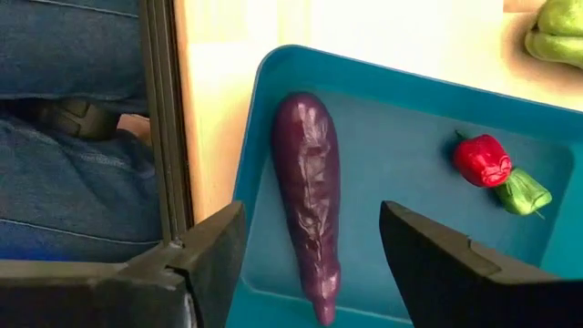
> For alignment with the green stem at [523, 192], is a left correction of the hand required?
No
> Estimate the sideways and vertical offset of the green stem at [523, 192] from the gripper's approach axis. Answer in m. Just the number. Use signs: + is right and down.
[0.15, 0.04]
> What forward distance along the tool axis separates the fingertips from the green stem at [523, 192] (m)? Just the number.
0.09
